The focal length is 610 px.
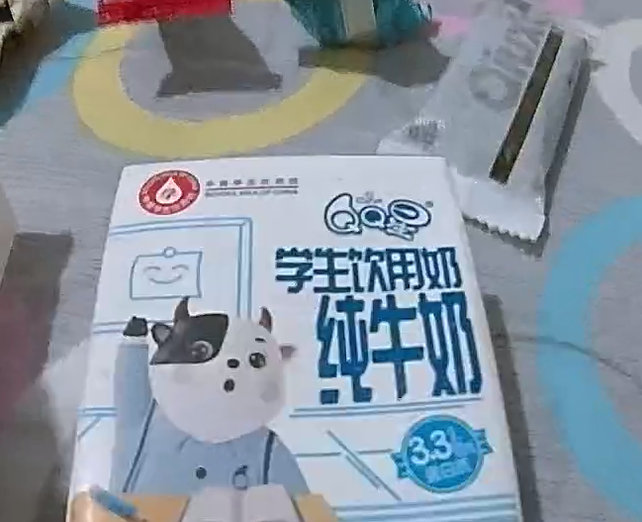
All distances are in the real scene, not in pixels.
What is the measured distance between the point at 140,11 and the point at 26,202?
65 mm

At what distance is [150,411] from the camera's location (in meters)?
0.082

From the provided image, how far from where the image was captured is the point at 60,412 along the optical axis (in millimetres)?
123

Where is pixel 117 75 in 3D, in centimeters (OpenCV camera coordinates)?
(-6.8, -6.4, 19.1)

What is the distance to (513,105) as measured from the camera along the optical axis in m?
0.169

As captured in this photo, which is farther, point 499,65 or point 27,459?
point 499,65

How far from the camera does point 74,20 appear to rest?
21.2cm

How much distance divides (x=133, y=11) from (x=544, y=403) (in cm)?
15.4

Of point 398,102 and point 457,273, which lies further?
point 398,102

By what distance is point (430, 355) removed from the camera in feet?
0.292

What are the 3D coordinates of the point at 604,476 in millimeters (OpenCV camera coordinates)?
(64, 46, 118)

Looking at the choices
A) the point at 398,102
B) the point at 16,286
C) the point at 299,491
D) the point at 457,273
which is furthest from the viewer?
the point at 398,102

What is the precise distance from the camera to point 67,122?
179 millimetres

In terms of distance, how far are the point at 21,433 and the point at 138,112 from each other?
105mm

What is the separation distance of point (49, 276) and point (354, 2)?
121 millimetres

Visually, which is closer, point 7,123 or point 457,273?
point 457,273

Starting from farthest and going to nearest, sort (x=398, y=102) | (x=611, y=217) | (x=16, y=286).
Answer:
1. (x=398, y=102)
2. (x=611, y=217)
3. (x=16, y=286)

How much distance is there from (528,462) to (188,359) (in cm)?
7.8

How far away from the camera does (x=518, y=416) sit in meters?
0.127

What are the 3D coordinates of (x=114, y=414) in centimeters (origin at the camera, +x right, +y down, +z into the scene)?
(-2.9, 2.1, 8.1)

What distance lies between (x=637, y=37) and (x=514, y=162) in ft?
0.395

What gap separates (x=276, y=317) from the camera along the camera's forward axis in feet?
0.301

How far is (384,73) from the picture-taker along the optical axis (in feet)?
0.636
